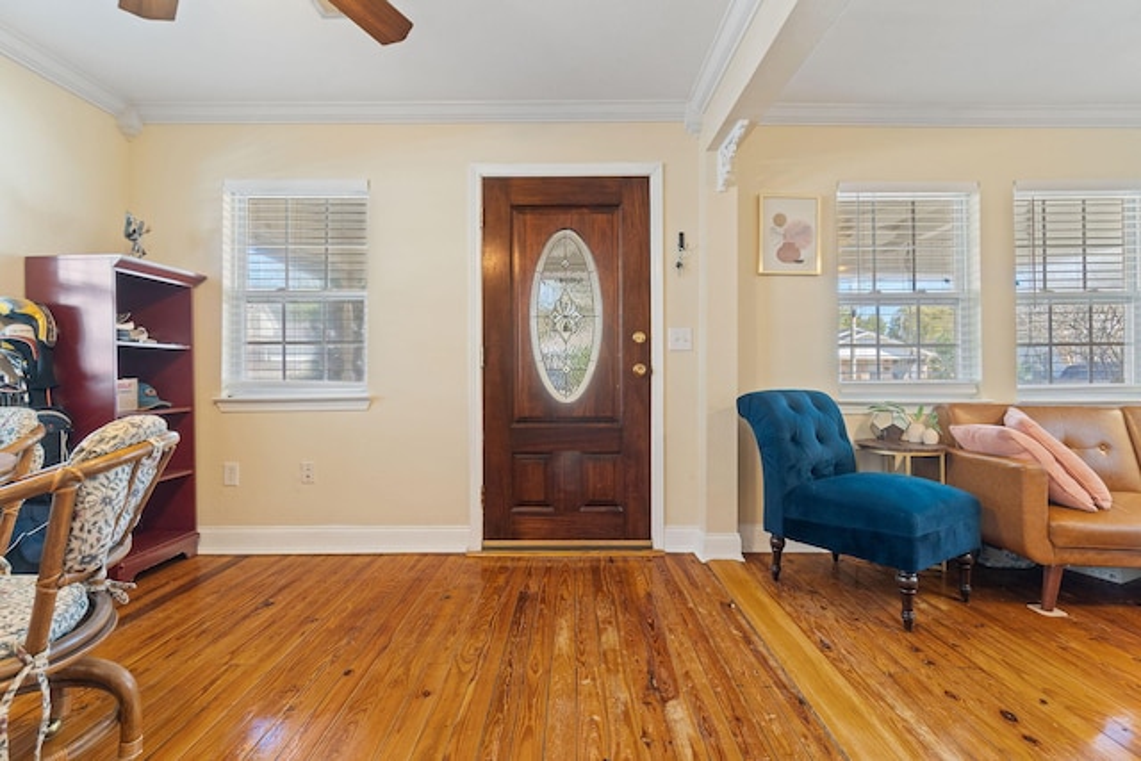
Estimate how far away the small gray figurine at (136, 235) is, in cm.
261.9
